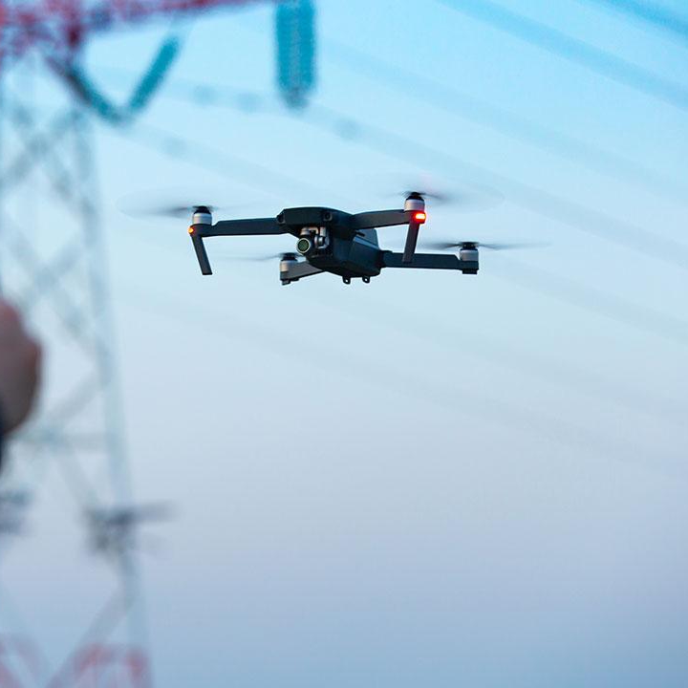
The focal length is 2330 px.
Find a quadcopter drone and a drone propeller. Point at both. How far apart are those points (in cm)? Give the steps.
Quadcopter drone: pixel (337, 240), depth ≈ 225.5 cm
Drone propeller: pixel (479, 245), depth ≈ 232.9 cm
Gap across the image ≈ 14.9 cm
Depth gap = 232.9 − 225.5 = 7.4 cm
Straight-line distance = √(gap across the image² + depth gap²) = √(14.9² + 7.4²) = 16.6 cm
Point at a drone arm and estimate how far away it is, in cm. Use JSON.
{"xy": [229, 231], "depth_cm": 231.9}
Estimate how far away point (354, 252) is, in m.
2.258
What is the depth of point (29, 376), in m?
2.660
